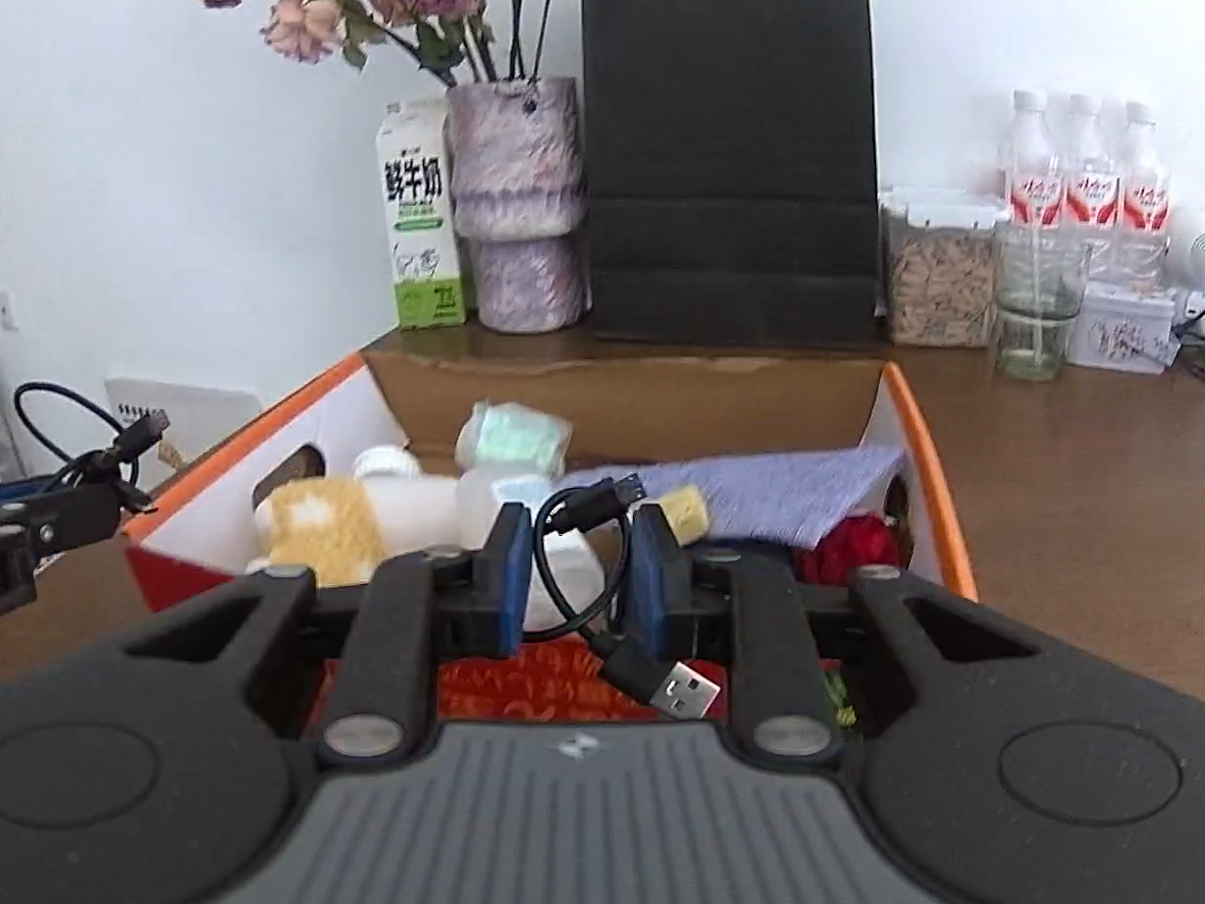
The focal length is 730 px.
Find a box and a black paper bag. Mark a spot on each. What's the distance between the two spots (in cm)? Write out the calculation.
Box: at (413, 151), depth ≈ 71.5 cm
Black paper bag: at (729, 89), depth ≈ 58.9 cm
Offset across the image ≈ 29.9 cm
Depth offset = 71.5 - 58.9 = 12.6 cm
Straight-line distance = √(offset across the image² + depth offset²) = √(29.9² + 12.6²) = 32.4 cm
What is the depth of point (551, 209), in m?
0.677
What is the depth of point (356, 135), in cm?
83.9
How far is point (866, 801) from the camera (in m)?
0.046
